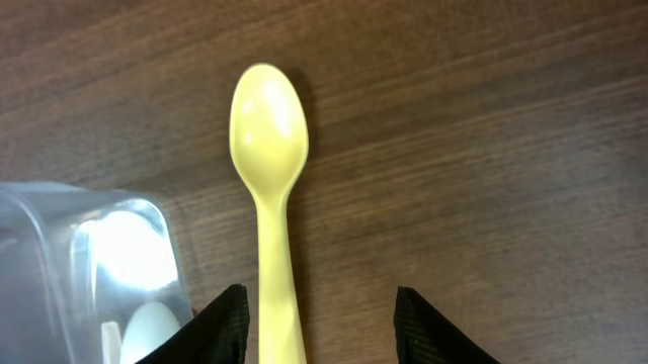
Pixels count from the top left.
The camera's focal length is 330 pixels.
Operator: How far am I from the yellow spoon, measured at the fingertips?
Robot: The yellow spoon is 7.0 centimetres away.
